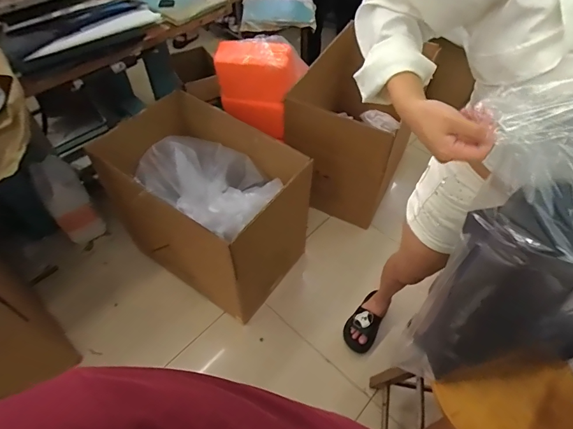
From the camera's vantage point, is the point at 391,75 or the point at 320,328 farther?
the point at 320,328

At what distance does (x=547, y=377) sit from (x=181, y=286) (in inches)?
47.46

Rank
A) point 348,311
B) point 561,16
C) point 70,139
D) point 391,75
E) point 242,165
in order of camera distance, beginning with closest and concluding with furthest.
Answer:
point 561,16 → point 391,75 → point 242,165 → point 348,311 → point 70,139

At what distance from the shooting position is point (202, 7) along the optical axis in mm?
1334

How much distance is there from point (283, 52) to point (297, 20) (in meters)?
0.589

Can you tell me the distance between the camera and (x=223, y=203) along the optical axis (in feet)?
4.255

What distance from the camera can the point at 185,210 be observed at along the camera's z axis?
4.330 ft

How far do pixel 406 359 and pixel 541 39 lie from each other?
3.762 ft

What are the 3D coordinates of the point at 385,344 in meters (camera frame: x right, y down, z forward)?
(0.365, 0.475, 1.396)

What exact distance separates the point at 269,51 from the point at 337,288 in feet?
3.042

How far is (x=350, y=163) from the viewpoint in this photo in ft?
5.185

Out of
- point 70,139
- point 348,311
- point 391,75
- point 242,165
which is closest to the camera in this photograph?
point 391,75

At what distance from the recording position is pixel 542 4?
0.434 m

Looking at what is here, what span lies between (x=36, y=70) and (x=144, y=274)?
0.795 meters

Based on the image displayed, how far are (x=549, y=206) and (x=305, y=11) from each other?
1.688 m

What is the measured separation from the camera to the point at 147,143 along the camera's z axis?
151.3 cm

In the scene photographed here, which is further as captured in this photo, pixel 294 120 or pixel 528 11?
pixel 294 120

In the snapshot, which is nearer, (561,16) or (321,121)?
(561,16)

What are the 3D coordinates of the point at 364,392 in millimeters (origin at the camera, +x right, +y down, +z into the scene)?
(271, 614, 1316)

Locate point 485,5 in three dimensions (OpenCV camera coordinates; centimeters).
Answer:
(26.2, -27.5, 49.4)

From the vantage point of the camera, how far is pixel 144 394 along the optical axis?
154 millimetres

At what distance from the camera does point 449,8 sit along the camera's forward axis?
0.507 m

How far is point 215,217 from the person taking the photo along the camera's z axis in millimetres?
1283
